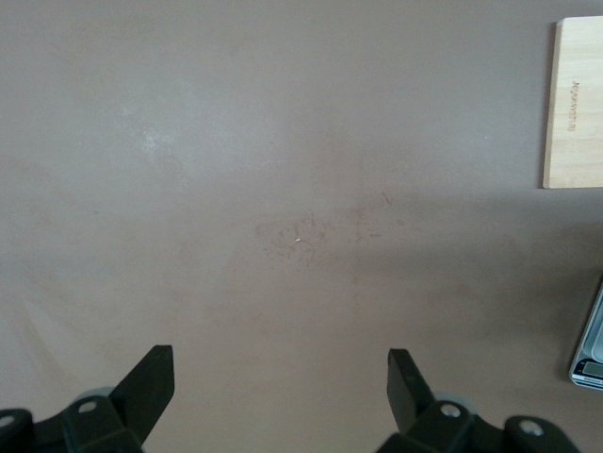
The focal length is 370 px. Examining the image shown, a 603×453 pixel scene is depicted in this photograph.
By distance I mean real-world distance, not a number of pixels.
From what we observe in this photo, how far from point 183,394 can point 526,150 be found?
0.697 m

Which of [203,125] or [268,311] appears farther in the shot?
[268,311]

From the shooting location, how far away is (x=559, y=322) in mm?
606

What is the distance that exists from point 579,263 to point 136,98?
751 mm

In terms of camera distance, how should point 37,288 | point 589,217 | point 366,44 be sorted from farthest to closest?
point 37,288, point 589,217, point 366,44

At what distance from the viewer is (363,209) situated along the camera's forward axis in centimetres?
57.9

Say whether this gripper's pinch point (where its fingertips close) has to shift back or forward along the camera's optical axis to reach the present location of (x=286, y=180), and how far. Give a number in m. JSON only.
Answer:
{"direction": "forward", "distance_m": 0.409}

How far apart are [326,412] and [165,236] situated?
0.413m

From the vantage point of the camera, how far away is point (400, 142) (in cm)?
56.0

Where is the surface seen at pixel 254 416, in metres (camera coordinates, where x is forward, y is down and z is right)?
(0.648, 0.331, -0.088)

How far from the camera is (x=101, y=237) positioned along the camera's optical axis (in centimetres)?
59.4

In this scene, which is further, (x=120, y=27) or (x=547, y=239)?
(x=547, y=239)

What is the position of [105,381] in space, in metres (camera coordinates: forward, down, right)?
(0.642, 0.268, -0.352)

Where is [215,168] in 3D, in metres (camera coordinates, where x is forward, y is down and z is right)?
(0.572, -0.097, -0.140)

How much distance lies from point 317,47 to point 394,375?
51.2cm

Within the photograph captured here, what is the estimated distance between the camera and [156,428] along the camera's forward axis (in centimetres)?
65.7

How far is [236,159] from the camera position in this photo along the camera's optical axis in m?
0.568

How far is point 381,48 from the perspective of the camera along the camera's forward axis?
1.761ft

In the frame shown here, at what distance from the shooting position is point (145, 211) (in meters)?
0.586

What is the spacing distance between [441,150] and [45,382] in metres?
0.783

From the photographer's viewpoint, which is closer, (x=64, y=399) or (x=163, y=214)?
(x=163, y=214)

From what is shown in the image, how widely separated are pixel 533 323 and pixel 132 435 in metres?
0.680

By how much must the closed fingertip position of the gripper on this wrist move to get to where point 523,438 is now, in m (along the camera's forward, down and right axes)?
(-0.073, -0.010, 0.066)

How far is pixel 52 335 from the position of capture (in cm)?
62.8

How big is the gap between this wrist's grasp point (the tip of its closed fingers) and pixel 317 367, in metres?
0.497

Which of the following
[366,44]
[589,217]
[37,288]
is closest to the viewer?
[366,44]

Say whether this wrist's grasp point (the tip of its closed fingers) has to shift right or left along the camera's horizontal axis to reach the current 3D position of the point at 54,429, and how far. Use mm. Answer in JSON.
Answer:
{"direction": "left", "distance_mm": 60}
